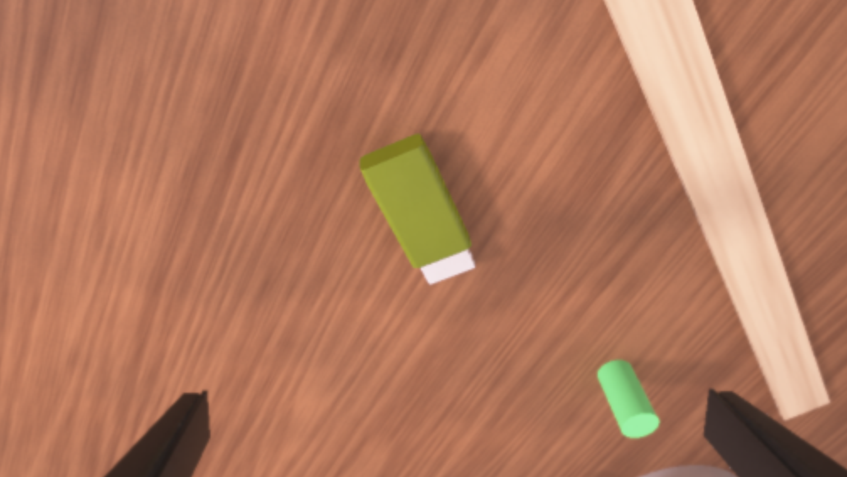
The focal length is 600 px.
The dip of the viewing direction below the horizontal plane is 52°.
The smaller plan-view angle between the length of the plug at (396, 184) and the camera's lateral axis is 68°.
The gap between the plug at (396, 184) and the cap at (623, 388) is 8.4 cm.
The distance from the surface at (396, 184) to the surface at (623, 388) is 12.8 cm.
